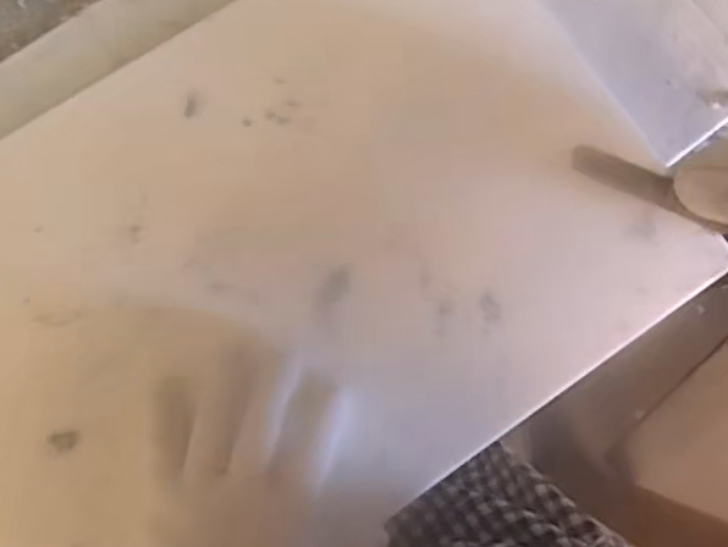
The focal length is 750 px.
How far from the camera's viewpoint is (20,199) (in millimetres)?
460

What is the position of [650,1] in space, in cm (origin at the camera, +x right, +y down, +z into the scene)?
(18.3, -17.3, 44.9)

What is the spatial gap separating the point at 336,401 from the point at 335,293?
0.058 meters

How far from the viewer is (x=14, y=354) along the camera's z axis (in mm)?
445

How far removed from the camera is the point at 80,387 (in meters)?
0.439

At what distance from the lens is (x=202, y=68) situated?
460mm

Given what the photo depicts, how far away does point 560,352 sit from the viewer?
41.9 centimetres

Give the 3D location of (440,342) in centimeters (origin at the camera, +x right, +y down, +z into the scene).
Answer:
(4.4, 3.6, 42.1)

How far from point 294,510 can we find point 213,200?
17.5 cm

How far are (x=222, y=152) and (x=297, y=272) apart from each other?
0.086 m

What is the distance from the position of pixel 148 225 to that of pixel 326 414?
0.493 feet

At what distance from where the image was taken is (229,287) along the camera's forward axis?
17.06 inches

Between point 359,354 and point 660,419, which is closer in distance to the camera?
point 359,354

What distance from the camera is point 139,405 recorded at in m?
0.429

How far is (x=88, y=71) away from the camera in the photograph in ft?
1.536

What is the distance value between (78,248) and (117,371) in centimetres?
7.5

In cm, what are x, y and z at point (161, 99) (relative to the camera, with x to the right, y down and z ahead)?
(-12.0, -10.7, 45.9)

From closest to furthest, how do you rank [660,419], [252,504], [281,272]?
[252,504], [281,272], [660,419]

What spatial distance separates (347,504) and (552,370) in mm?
129

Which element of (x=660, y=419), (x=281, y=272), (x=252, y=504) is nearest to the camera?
(x=252, y=504)

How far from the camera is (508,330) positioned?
1.384 feet

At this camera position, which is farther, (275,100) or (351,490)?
(275,100)
